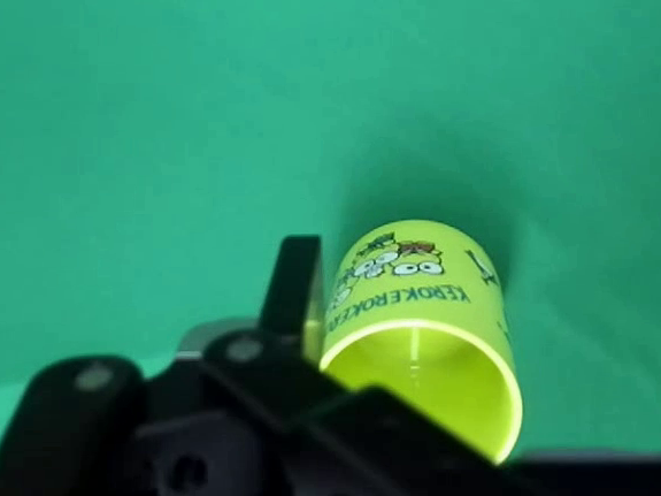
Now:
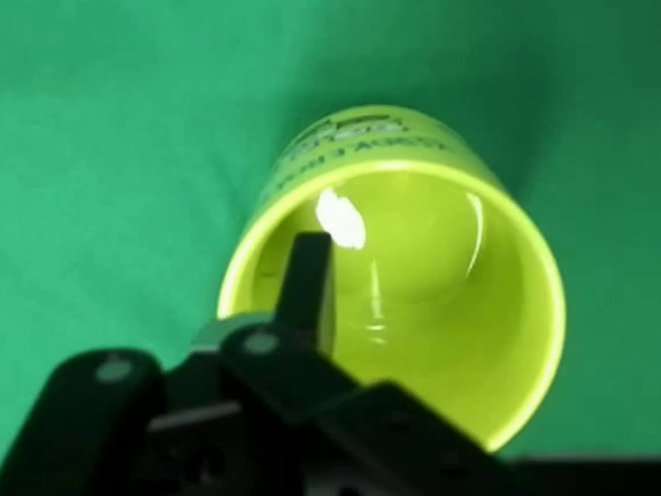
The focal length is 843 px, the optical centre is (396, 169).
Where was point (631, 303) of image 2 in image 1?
out of view
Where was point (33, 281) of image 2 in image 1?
hidden
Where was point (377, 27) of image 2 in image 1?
[546, 241]
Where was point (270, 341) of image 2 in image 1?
on the gripper
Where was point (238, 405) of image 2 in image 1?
on the gripper
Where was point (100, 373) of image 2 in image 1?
on the gripper
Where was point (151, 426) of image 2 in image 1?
on the gripper
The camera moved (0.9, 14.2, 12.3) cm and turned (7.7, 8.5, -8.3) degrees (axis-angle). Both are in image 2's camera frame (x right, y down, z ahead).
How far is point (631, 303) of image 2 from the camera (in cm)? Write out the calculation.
Same point in image 1: out of view, so can't triangulate
Estimated depth ≈ 31.0 cm
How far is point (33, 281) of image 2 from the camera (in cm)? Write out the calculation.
Same point in image 1: hidden, so can't triangulate
Estimated depth ≈ 29.5 cm
